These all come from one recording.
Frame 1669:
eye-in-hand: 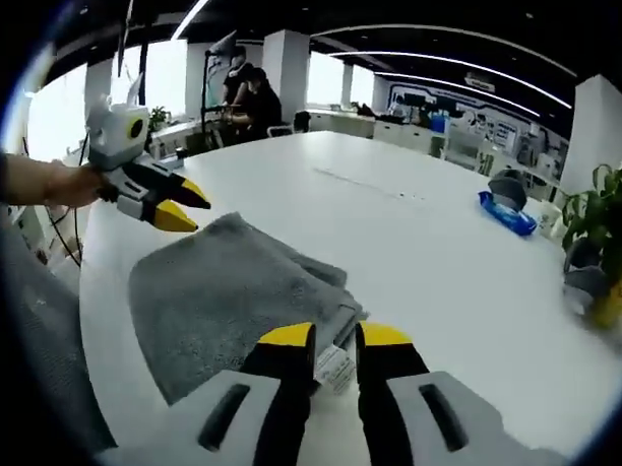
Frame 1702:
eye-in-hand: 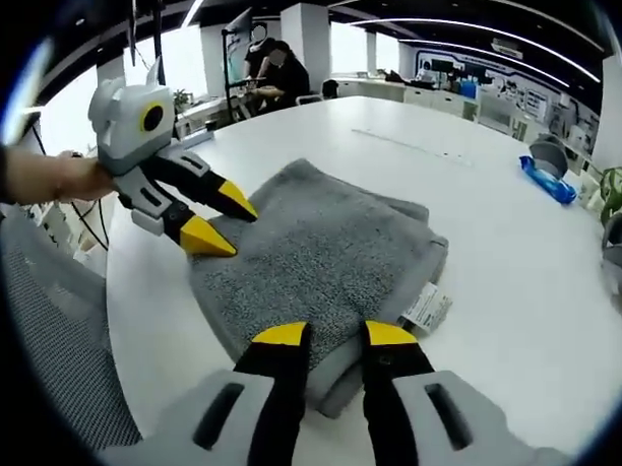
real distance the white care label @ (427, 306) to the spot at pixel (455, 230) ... 125 mm
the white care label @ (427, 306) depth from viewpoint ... 118 mm
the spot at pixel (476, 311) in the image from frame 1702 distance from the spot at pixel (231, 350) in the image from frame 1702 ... 187 mm
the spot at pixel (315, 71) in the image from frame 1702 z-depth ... 3384 mm
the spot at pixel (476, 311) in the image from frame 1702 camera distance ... 127 mm
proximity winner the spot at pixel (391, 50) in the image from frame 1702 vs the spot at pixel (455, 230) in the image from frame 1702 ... the spot at pixel (455, 230) in the image from frame 1702
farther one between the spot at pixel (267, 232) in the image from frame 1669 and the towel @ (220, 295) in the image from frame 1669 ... the spot at pixel (267, 232) in the image from frame 1669
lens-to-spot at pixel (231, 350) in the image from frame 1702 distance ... 124 mm
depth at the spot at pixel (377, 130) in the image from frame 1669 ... 2459 mm
